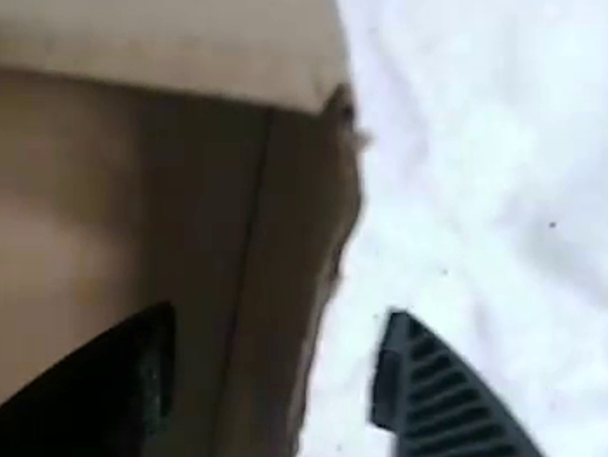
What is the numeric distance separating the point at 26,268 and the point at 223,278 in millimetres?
36

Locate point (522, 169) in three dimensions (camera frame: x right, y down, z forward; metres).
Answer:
(0.036, -0.010, 0.135)

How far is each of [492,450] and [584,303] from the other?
0.06 m

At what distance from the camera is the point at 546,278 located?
14.6cm

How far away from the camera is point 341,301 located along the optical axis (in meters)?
0.15

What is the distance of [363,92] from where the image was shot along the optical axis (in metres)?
0.13

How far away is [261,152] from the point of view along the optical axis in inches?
5.08

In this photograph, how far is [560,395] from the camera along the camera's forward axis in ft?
0.53

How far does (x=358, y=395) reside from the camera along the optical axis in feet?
0.52

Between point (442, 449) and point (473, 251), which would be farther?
point (473, 251)

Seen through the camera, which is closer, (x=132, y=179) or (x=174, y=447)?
(x=132, y=179)

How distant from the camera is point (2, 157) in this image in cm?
12.7

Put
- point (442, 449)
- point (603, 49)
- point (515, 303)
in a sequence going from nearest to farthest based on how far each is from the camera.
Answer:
point (442, 449) < point (603, 49) < point (515, 303)

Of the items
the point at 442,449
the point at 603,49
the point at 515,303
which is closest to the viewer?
the point at 442,449

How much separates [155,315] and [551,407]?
0.273 feet

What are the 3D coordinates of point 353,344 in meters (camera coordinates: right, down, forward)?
(0.009, 0.022, 0.151)

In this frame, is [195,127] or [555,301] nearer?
[195,127]

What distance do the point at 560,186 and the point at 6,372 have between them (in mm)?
108

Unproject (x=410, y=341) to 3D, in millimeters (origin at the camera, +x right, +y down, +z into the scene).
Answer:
(17, 18, 126)

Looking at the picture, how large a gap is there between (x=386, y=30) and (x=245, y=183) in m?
0.03

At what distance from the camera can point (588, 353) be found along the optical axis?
155 millimetres

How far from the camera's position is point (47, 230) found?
13.4 cm
